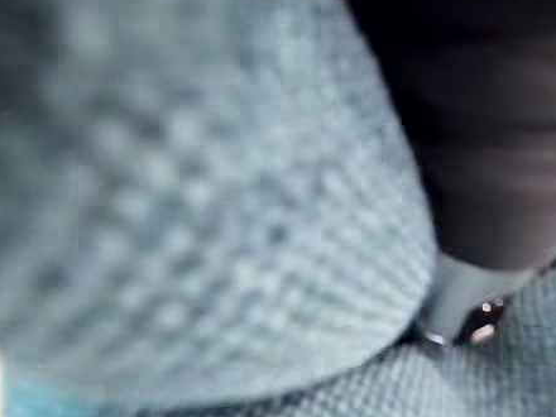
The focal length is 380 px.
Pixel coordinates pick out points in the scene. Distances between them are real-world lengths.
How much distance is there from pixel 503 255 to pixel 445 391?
3.2 centimetres

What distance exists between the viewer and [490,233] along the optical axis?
6.8cm

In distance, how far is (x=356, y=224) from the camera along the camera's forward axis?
0.061 m

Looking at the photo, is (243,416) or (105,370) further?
(243,416)

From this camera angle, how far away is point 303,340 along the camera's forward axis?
6.3cm

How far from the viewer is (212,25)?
4.6 cm

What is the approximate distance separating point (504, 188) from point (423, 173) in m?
0.016

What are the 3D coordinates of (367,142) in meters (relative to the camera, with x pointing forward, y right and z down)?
(0.063, 0.015, -0.011)

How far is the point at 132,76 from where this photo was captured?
1.74 inches

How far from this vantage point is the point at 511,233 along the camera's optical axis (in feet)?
0.220

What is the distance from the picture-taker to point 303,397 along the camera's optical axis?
0.084 m

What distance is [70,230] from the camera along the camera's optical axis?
4.8 cm

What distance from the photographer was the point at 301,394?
0.275 ft

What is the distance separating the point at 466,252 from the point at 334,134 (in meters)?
0.039

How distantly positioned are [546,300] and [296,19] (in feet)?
0.258

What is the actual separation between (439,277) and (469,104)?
0.141 ft

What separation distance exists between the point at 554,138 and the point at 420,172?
0.022 metres

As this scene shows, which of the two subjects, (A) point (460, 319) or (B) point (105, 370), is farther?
(A) point (460, 319)

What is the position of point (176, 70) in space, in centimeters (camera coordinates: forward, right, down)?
(4.5, -1.1, -1.6)

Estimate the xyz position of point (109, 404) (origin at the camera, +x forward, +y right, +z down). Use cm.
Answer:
(8.9, -3.6, 4.2)

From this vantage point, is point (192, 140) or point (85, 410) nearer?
point (192, 140)
